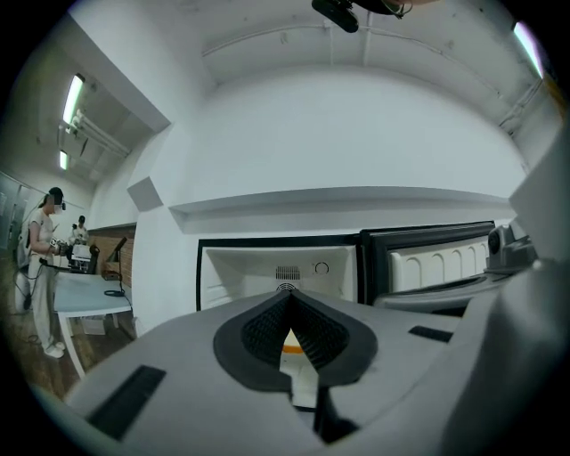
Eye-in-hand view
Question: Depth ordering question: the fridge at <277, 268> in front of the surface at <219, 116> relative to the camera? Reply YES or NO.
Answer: YES

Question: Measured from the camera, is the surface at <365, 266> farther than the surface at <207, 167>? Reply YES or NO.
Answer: NO

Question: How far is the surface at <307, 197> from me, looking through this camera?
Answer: The surface at <307, 197> sits about 61.3 centimeters away.

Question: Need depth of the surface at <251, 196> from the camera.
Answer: I'd say 59.9 centimeters.

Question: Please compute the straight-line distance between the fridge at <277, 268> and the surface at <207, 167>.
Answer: Close to 68.4 centimeters.

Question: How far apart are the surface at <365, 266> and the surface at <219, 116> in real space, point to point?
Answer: Roughly 128.3 centimeters.

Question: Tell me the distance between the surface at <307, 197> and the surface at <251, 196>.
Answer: Roughly 25.9 centimeters in a straight line.

